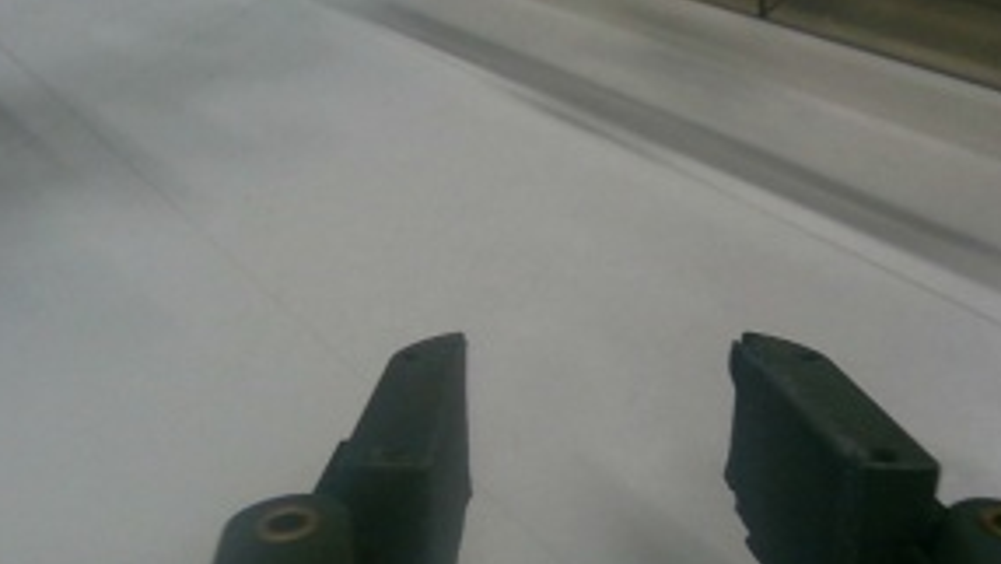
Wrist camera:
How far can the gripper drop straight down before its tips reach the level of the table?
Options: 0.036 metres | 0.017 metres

0.036 metres

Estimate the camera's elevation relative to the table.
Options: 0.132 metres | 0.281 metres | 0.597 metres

0.132 metres

